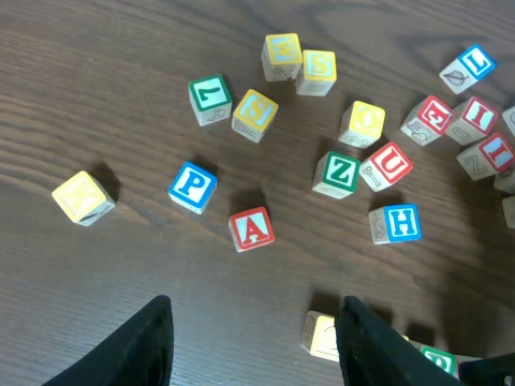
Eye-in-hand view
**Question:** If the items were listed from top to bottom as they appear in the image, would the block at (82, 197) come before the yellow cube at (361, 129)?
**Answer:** no

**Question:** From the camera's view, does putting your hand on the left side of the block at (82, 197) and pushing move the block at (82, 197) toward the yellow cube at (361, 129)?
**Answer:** yes

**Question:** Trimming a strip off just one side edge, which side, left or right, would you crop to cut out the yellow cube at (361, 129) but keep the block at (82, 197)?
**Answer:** right

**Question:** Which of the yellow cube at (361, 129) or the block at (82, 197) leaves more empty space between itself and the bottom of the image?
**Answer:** the yellow cube

